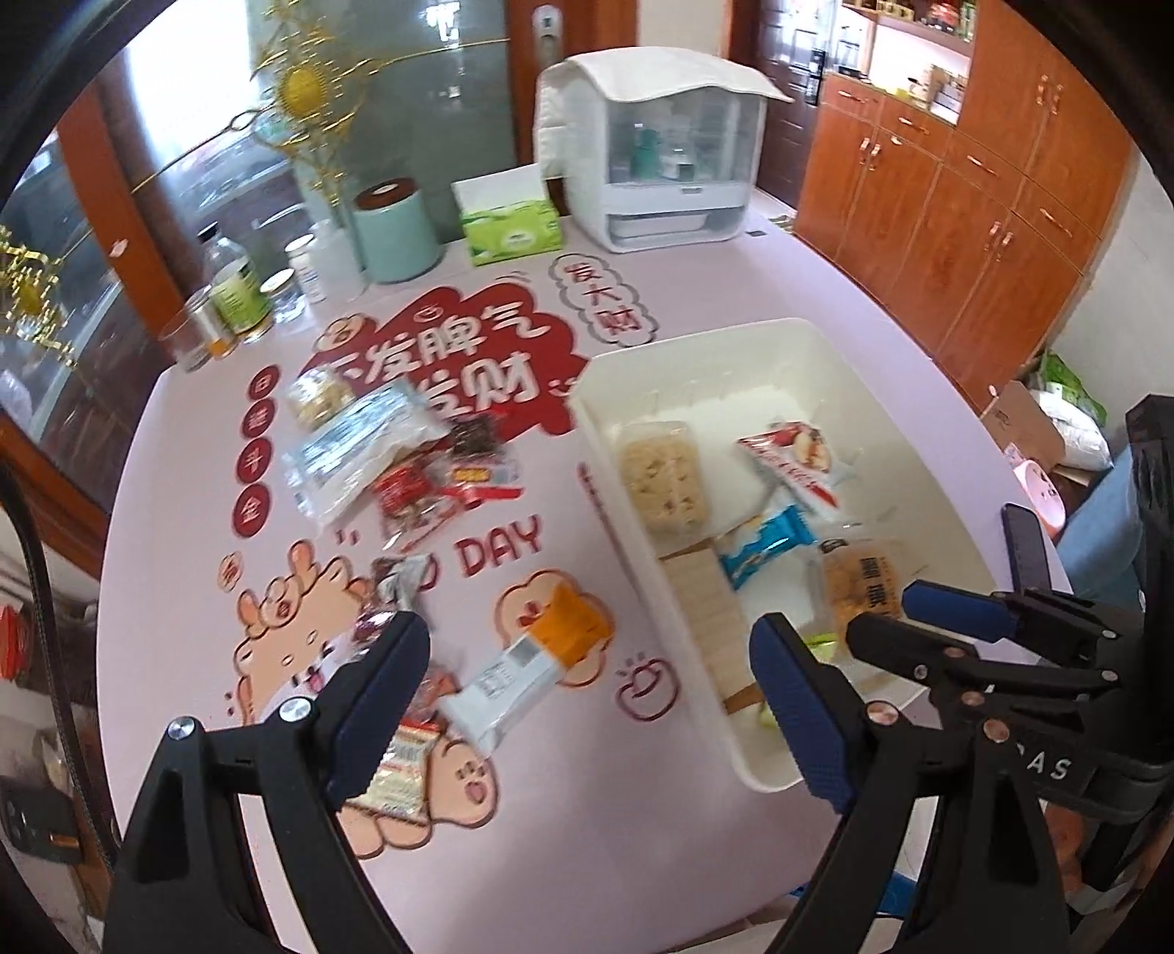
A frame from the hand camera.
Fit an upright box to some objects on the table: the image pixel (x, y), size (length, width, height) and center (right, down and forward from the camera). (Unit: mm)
- orange and white snack: [569, 627]; [127, 45, 20]; [-41, 131, 284] mm
- red snack packet: [403, 486]; [45, 35, 31]; [-150, 12, 355] mm
- white plastic packet: [343, 458]; [148, 104, 44]; [-204, -23, 371] mm

